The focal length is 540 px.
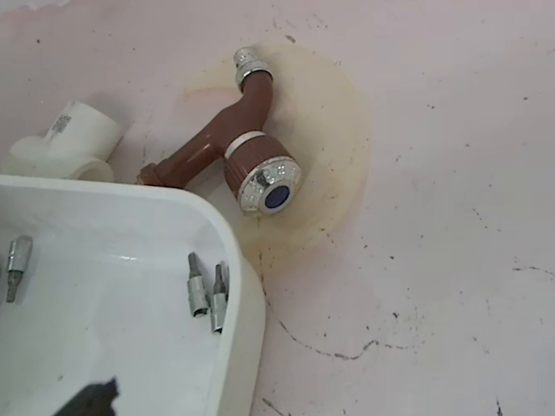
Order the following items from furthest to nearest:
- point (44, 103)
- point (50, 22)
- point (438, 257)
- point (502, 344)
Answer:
1. point (50, 22)
2. point (44, 103)
3. point (438, 257)
4. point (502, 344)

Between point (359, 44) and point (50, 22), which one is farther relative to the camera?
point (50, 22)

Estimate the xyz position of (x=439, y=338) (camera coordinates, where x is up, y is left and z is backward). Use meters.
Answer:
(-0.059, -0.081, -0.275)

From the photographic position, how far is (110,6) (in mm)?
441

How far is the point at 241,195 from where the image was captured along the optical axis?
0.999ft

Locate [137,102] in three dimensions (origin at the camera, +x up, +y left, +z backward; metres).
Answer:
(0.071, 0.095, -0.395)

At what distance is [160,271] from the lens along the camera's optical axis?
339 millimetres

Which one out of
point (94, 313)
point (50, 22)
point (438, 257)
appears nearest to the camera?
point (438, 257)

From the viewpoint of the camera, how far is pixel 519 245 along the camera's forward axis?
273 mm

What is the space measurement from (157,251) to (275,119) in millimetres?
100

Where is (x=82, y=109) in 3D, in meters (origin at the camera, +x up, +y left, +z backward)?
(0.060, 0.119, -0.359)

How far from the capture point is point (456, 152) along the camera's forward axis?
30.1cm

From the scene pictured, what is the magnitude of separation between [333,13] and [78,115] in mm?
174

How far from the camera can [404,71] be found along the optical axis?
33.0 cm

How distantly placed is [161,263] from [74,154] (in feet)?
0.27

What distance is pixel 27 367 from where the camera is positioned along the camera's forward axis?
34.8 cm

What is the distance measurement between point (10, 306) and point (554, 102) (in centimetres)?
33.8

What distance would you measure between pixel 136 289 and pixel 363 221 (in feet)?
0.44

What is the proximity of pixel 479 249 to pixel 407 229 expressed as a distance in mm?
40

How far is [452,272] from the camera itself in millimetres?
282

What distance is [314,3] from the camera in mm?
373

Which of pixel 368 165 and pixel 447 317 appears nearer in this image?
pixel 447 317
